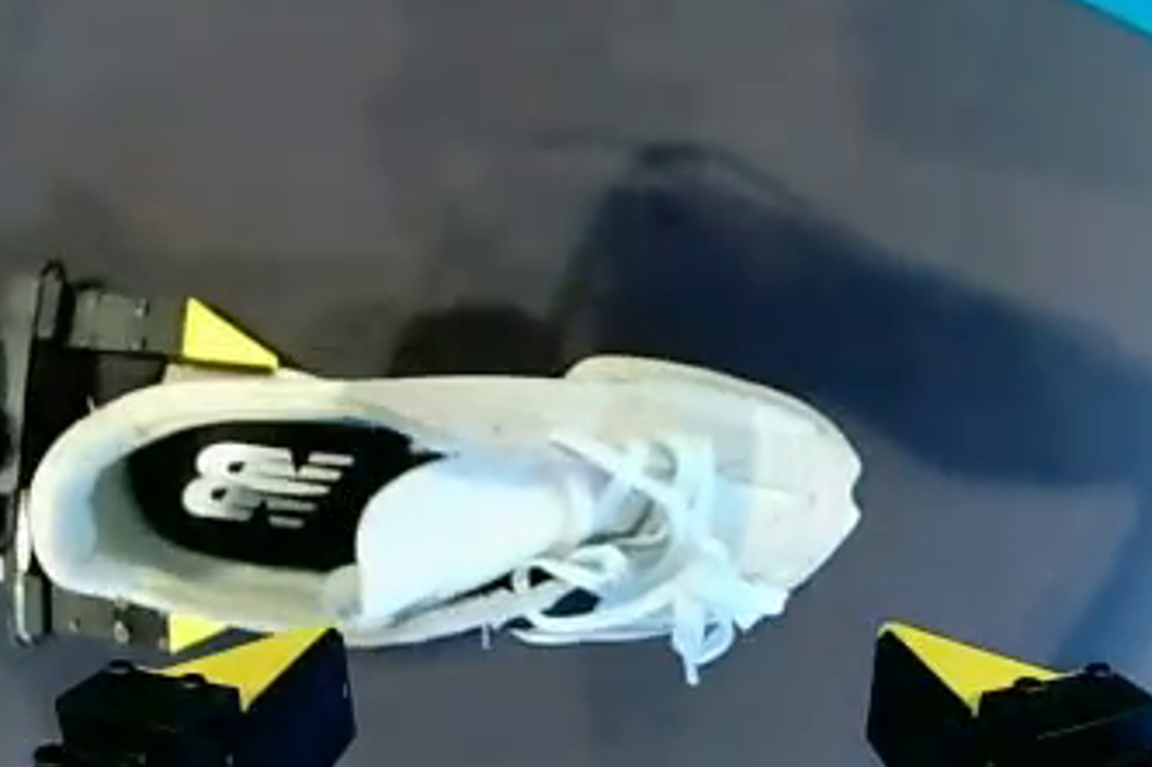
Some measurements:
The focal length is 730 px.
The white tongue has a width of 3 cm.
